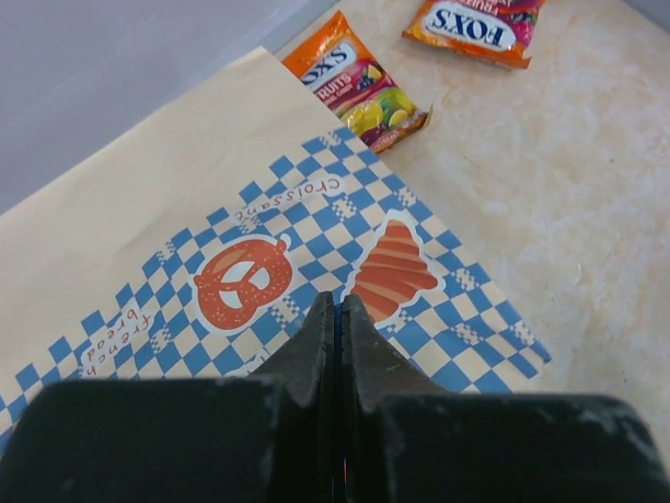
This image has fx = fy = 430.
Depth ordering question: the surface at x=523, y=304 in front of the surface at x=658, y=48 relative to the camera? (yes/no)
Answer:
yes
I want to know how far the surface at x=644, y=226 is from the camera.
Answer:
Depth: 42.5 centimetres.
How far does the camera sit from the surface at x=394, y=153?
Answer:
Roughly 45.2 centimetres.
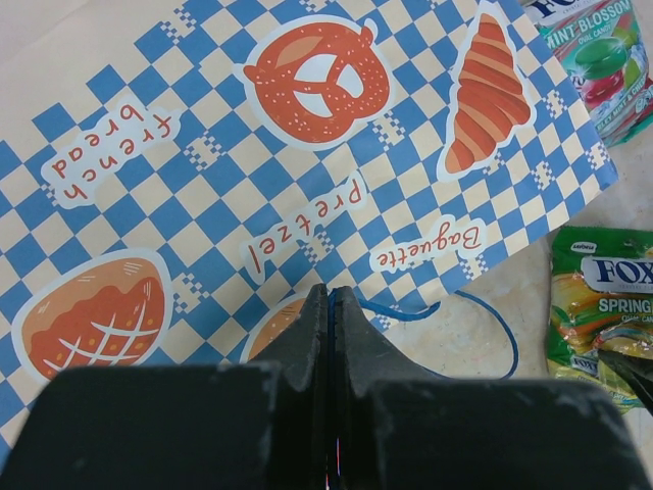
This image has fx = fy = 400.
I want to know how far the surface at x=522, y=385 is from the camera.
Answer:
Depth: 3.4 centimetres.
How far does the camera sit from the surface at x=337, y=26?
Answer:
Roughly 16.2 centimetres.
